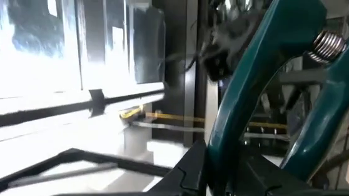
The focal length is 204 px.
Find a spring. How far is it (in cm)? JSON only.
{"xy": [328, 41], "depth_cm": 7.7}
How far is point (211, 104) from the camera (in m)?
3.671
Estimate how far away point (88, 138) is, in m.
2.484
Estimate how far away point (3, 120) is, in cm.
95.3
